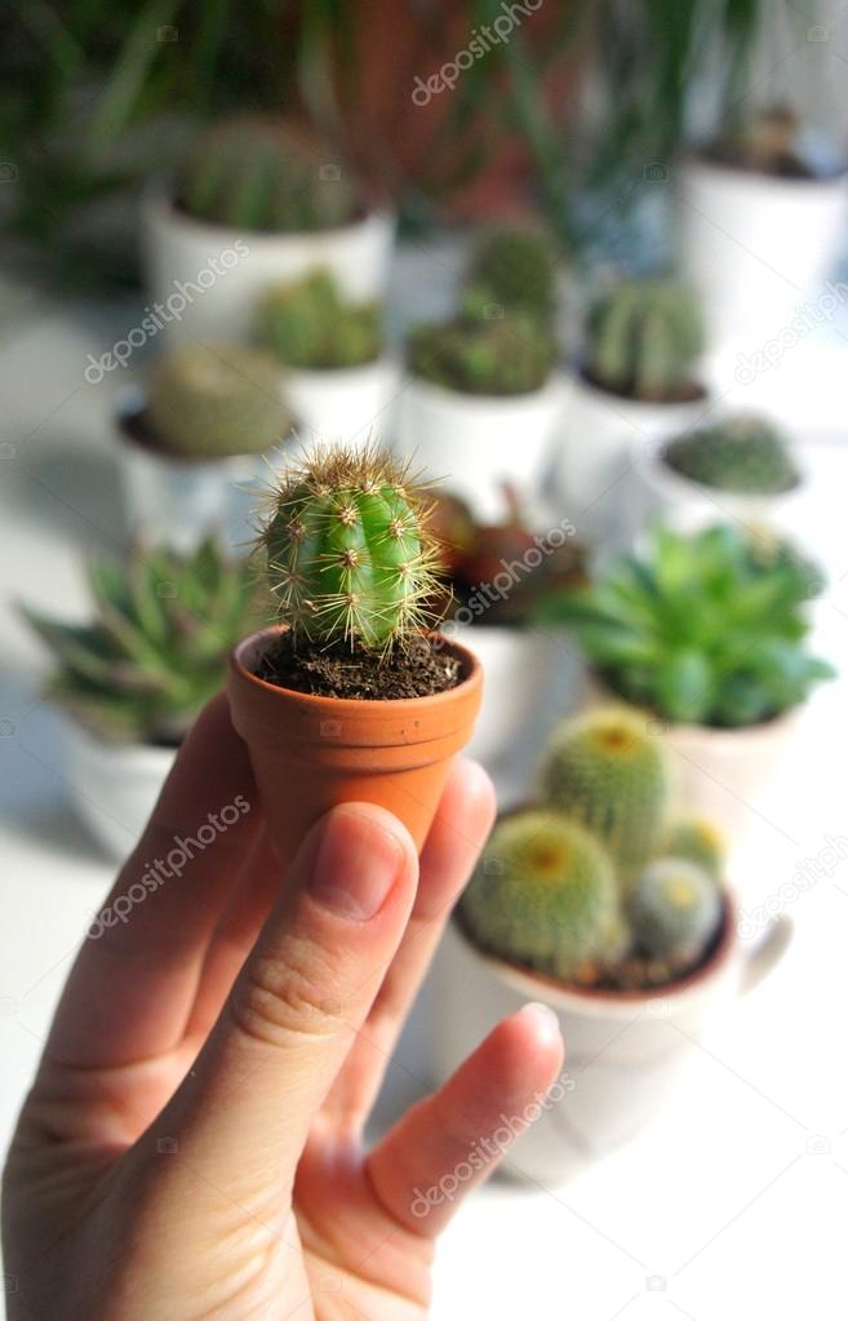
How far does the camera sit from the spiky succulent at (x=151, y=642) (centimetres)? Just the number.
63.9
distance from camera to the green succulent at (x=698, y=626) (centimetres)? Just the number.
68.8
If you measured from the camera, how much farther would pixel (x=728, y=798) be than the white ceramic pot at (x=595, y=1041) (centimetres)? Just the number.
16.2
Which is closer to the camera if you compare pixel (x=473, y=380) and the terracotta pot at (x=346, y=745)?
terracotta pot at (x=346, y=745)
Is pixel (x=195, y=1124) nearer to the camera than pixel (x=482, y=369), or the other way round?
pixel (x=195, y=1124)
